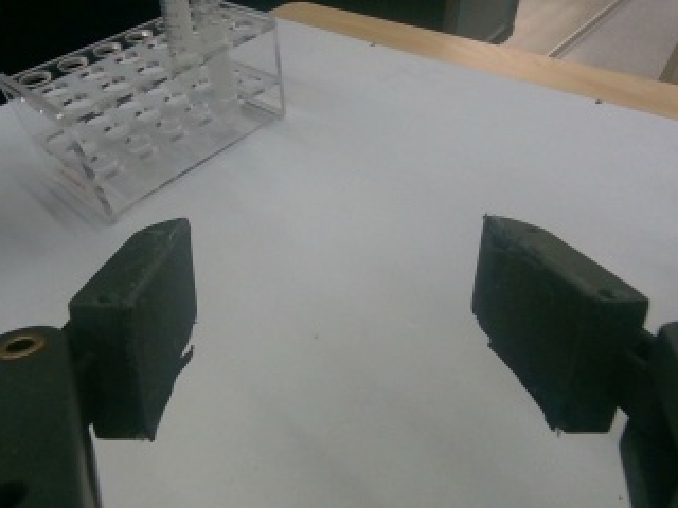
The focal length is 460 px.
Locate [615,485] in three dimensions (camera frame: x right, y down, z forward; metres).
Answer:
(0.097, 0.082, 0.170)

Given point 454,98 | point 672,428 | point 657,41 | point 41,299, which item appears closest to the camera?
point 672,428

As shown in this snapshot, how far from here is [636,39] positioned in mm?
2053

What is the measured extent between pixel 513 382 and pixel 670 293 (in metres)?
0.096

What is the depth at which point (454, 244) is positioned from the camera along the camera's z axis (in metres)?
0.253

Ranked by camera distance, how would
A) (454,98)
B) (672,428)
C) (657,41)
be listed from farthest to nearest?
1. (657,41)
2. (454,98)
3. (672,428)

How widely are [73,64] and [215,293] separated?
0.175 meters

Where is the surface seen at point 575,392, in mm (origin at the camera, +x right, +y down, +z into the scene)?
(38, 23, 78)

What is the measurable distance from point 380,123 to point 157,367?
29.2 centimetres

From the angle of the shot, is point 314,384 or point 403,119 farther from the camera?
point 403,119

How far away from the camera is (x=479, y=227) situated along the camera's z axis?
0.876ft

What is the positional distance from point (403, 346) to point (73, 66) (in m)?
0.254

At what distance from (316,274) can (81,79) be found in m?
0.176

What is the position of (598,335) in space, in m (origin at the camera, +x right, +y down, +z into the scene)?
(0.040, 0.013, 0.075)

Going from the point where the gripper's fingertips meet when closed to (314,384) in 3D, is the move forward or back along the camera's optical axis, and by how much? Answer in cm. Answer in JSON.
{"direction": "forward", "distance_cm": 8.5}

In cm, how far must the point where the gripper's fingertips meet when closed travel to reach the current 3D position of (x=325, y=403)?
9.6

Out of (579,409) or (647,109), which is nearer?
(579,409)

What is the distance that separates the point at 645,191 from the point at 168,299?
0.289m

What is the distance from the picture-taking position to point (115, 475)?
0.559ft

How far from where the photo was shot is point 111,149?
25.5 centimetres

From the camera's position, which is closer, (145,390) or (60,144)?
(145,390)

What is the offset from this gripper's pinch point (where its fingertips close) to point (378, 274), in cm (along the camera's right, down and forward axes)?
(2.0, 0.4, 12.7)

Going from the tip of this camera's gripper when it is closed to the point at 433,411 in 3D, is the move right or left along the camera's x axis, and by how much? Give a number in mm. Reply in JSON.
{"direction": "right", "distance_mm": 38}

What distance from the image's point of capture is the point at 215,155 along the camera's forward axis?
316 millimetres

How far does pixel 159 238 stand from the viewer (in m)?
0.088

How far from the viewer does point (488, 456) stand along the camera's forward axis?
17.7 cm

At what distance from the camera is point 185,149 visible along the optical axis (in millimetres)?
296
